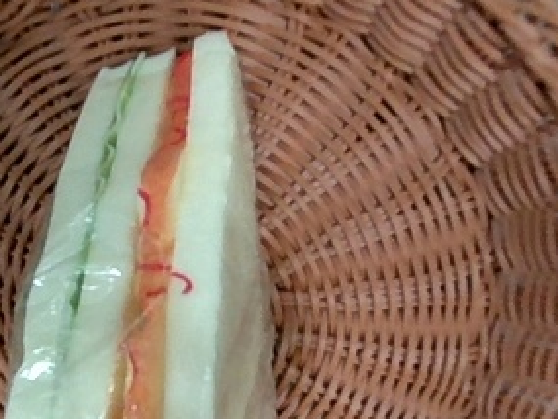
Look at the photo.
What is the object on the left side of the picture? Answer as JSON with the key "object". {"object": "sandwich"}
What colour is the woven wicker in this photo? Reddish brown
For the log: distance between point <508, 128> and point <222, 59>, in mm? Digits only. 86
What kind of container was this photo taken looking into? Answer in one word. Basket
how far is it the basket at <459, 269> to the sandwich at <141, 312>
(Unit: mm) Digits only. 121
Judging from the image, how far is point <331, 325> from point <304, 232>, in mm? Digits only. 34
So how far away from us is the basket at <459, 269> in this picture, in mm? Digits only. 256
